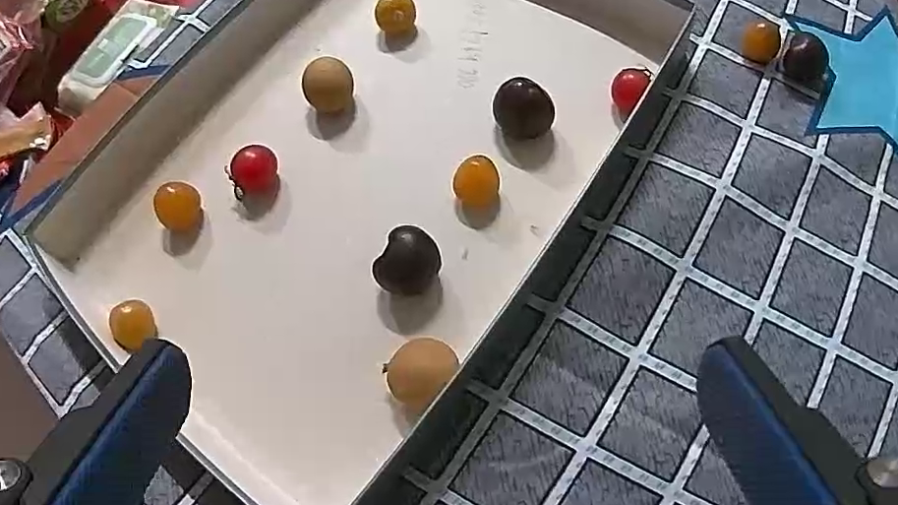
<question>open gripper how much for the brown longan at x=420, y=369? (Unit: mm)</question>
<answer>Around 28 mm</answer>
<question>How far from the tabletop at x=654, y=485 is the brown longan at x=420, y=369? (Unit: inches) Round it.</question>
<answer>Around 4 in</answer>
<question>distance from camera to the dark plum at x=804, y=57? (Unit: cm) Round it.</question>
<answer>Around 27 cm</answer>
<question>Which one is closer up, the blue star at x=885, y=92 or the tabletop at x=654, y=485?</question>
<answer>The tabletop</answer>
